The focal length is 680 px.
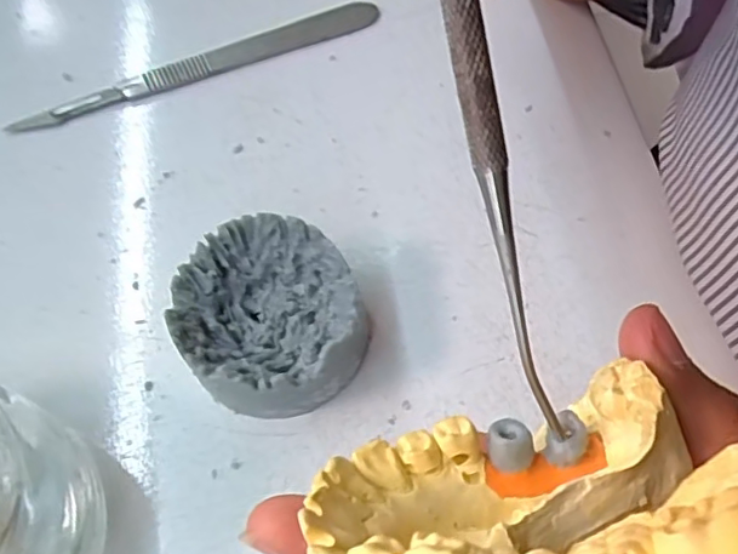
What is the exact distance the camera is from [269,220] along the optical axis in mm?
198

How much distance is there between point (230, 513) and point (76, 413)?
0.054m

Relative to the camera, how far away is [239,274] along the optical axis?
0.203 m

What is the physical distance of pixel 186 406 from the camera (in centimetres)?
20.1

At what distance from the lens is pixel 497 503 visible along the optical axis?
0.337 ft

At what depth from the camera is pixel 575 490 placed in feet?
0.314

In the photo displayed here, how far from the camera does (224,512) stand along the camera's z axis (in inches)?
7.32

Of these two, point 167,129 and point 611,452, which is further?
point 167,129

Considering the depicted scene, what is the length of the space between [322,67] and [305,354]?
0.123 meters

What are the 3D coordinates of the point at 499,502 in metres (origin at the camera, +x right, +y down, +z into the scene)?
(0.020, 0.035, 0.103)

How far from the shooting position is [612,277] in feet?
0.735

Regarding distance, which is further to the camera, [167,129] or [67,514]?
[167,129]

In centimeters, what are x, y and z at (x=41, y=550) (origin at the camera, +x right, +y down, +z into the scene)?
(-8.3, 7.0, 17.8)

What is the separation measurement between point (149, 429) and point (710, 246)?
18.6 centimetres

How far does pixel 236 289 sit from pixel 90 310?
5.1 centimetres

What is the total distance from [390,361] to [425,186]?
67mm

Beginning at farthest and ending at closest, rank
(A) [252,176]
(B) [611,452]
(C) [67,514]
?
(A) [252,176], (C) [67,514], (B) [611,452]

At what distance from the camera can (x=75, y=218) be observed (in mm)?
236

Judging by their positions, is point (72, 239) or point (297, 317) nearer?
point (297, 317)

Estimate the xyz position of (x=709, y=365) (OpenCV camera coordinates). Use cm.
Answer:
(11.0, 2.8, 21.0)

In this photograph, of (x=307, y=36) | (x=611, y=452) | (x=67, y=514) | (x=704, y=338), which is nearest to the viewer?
(x=611, y=452)

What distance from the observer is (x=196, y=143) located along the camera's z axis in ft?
0.822

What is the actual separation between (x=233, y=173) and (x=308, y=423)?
9.6 centimetres
